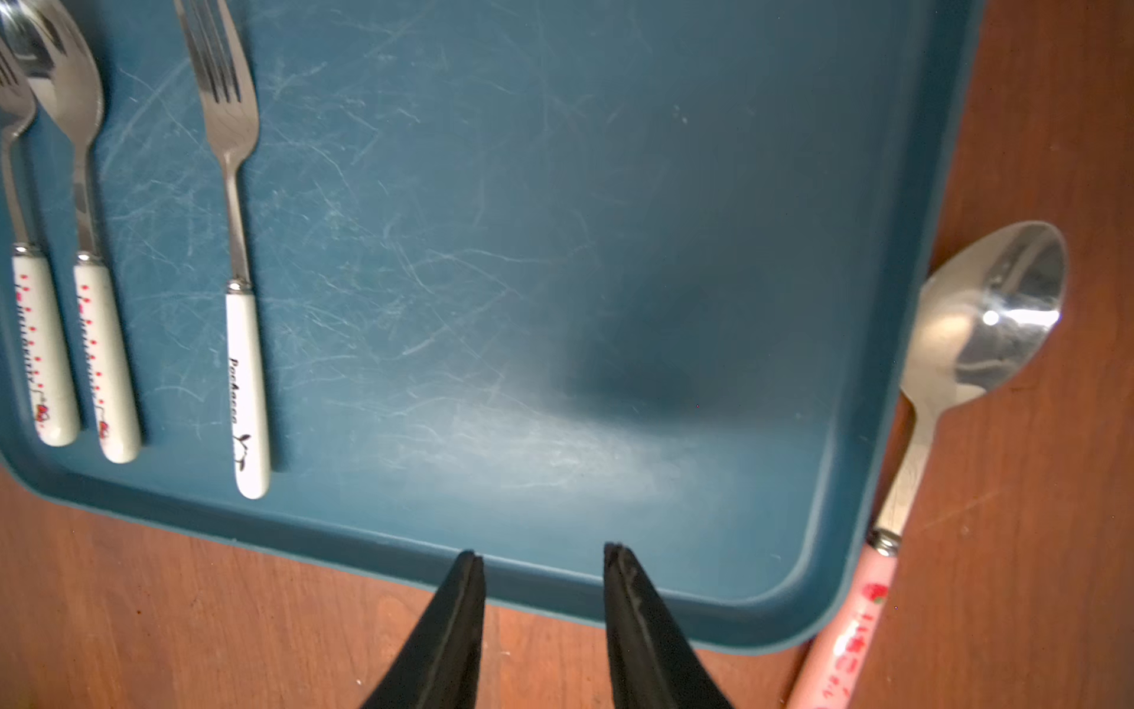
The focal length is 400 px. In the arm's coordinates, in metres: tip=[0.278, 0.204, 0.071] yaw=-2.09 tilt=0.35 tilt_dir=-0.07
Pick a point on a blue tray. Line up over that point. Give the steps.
Blue tray: at (592, 217)
Where the gripper would land: (574, 471)
Gap right in the picture ≈ 0.005 m
Gap up in the picture ≈ 0.086 m
Picture right, in the arm's axes = (cos(yaw), sin(yaw)) = (cos(-2.09), sin(-2.09)) = (-0.496, -0.868)
Picture up, in the arm's axes = (-sin(yaw), cos(yaw)) = (0.868, -0.496)
Move = gap right × picture right + gap up × picture up = 0.005 × (-0.496, -0.868) + 0.086 × (0.868, -0.496) = (0.072, -0.047) m
Goal = tip + move = (0.278, 0.204) + (0.072, -0.047) = (0.350, 0.157) m
Distance to move = √(0.072² + (-0.047)²) = 0.086 m
Lined up before the move (within 0.02 m)? 0.086 ≥ 0.02, so no
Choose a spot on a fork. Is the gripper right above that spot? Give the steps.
Fork: at (218, 60)
Where the gripper would land: (574, 471)
Gap right in the picture ≈ -0.133 m
Gap up in the picture ≈ 0.140 m
Picture right, in the arm's axes = (cos(yaw), sin(yaw)) = (cos(-2.09), sin(-2.09)) = (-0.496, -0.868)
Picture up, in the arm's axes = (-sin(yaw), cos(yaw)) = (0.868, -0.496)
Move = gap right × picture right + gap up × picture up = -0.133 × (-0.496, -0.868) + 0.140 × (0.868, -0.496) = (0.187, 0.046) m
Goal = tip + move = (0.278, 0.204) + (0.187, 0.046) = (0.465, 0.250) m
Distance to move = √(0.187² + 0.046²) = 0.193 m
Lined up (within 0.02 m)? 0.193 ≥ 0.02, so no
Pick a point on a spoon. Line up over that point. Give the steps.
Spoon: at (990, 301)
Where the gripper would land: (574, 471)
Gap right in the picture ≈ 0.115 m
Gap up in the picture ≈ 0.061 m
Picture right, in the arm's axes = (cos(yaw), sin(yaw)) = (cos(-2.09), sin(-2.09)) = (-0.496, -0.868)
Picture up, in the arm's axes = (-sin(yaw), cos(yaw)) = (0.868, -0.496)
Move = gap right × picture right + gap up × picture up = 0.115 × (-0.496, -0.868) + 0.061 × (0.868, -0.496) = (-0.004, -0.130) m
Goal = tip + move = (0.278, 0.204) + (-0.004, -0.130) = (0.274, 0.074) m
Distance to move = √((-0.004)² + (-0.130)²) = 0.130 m
Lined up before the move (within 0.02 m)? 0.130 ≥ 0.02, so no
